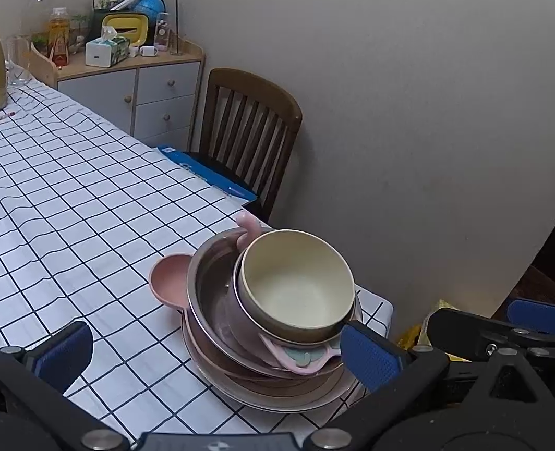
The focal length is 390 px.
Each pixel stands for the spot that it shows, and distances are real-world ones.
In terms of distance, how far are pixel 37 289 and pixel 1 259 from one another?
0.256ft

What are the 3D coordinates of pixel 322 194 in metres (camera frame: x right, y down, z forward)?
(0.147, -0.099, 1.257)

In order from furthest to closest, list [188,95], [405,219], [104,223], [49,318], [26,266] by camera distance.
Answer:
[188,95] → [405,219] → [104,223] → [26,266] → [49,318]

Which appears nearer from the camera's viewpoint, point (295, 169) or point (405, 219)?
point (405, 219)

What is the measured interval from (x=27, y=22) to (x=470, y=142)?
135.5 cm

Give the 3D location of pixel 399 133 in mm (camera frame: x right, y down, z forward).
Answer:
(345, -253, 1030)

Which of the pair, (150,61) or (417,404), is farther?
(150,61)

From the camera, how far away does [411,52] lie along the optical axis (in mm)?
917

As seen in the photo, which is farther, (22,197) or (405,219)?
(405,219)

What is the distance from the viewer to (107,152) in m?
0.662

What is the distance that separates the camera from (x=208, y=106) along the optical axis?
1.358 m

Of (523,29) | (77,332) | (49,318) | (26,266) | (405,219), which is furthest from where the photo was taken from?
(405,219)

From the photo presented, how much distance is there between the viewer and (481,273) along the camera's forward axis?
102.6 centimetres

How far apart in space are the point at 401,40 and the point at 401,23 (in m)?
0.046

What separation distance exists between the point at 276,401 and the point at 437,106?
88.5cm

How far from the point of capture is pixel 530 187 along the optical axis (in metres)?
0.854

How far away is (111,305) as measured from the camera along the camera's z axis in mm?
393

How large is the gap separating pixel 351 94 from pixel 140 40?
753 millimetres

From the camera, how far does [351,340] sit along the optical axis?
0.443 feet

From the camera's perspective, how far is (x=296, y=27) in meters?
1.080

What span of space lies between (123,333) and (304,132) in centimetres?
96.9

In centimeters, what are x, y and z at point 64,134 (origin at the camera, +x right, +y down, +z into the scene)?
(-42.3, -18.9, 69.0)

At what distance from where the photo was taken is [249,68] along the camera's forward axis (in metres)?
1.239
